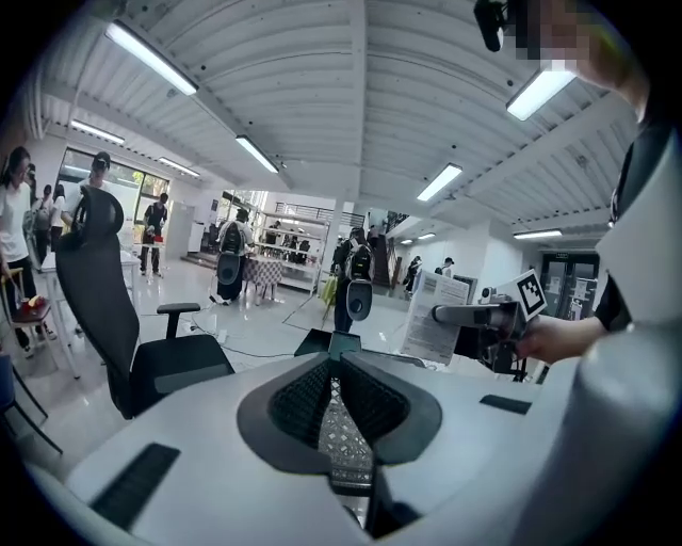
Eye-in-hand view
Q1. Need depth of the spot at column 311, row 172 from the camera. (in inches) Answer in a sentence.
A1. The camera sees the spot at column 311, row 172 at a depth of 129.6 in.

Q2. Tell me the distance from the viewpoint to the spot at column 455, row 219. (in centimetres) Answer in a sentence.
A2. In this image, the depth of the spot at column 455, row 219 is roughly 369.3 cm.

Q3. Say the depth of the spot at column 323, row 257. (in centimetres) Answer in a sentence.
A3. In camera coordinates, the spot at column 323, row 257 has a depth of 410.3 cm.

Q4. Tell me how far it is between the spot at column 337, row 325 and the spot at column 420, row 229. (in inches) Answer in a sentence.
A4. A string stretched from the spot at column 337, row 325 to the spot at column 420, row 229 would measure 168.7 in.

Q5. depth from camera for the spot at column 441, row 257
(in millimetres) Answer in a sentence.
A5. Looking through the camera, the spot at column 441, row 257 is about 4244 mm away.

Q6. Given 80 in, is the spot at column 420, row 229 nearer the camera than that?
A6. nope

